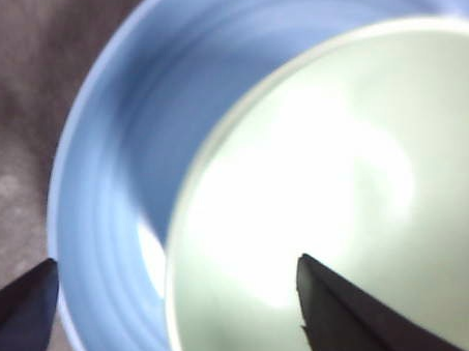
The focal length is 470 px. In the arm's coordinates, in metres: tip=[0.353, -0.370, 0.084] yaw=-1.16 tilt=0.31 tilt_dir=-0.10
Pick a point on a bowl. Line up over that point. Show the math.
Bowl: pixel (359, 218)
Spot straight below the gripper: (179, 261)
Error right in the picture ≈ 0.083 m
Error up in the picture ≈ -0.003 m
Picture right, in the arm's axes = (cos(yaw), sin(yaw)) = (cos(-1.16), sin(-1.16)) = (0.399, -0.917)
Picture up, in the arm's axes = (-sin(yaw), cos(yaw)) = (0.917, 0.399)
Move = error right · picture right + error up · picture up = 0.083 · (0.399, -0.917) + (-0.003) · (0.917, 0.399) = (0.030, -0.077) m
New position = tip + move = (0.353, -0.370) + (0.030, -0.077) = (0.383, -0.447) m
Length of the move = √(0.030² + (-0.077)²) = 0.083 m
Lined up before moving (within 0.02 m)? 0.083 ≥ 0.02, so no
